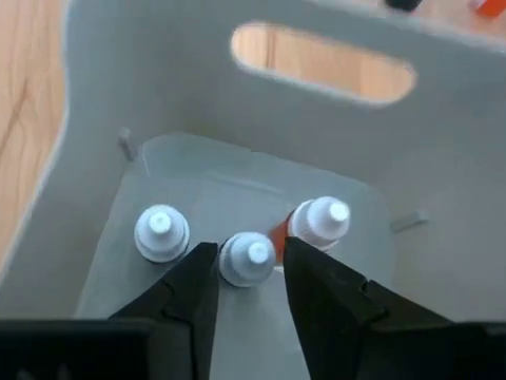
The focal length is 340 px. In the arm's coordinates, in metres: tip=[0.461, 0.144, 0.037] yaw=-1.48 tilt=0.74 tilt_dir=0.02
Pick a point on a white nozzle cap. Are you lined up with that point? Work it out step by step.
White nozzle cap: pixel (320, 216)
Spot straight below the gripper: (251, 251)
Gap right in the image ≈ 0.019 m
Gap up in the image ≈ 0.008 m
Image right, in the arm's axes = (cos(yaw), sin(yaw)) = (cos(-1.48), sin(-1.48)) = (0.091, -0.996)
Image up, in the arm's axes = (-sin(yaw), cos(yaw)) = (0.996, 0.091)
Move = gap right × image right + gap up × image up = 0.019 × (0.091, -0.996) + 0.008 × (0.996, 0.091) = (0.010, -0.018) m
Goal = tip + move = (0.461, 0.144) + (0.010, -0.018) = (0.471, 0.126) m
Distance to move = √(0.010² + (-0.018)²) = 0.021 m
Lined up (within 0.02 m)? 0.021 ≥ 0.02, so no
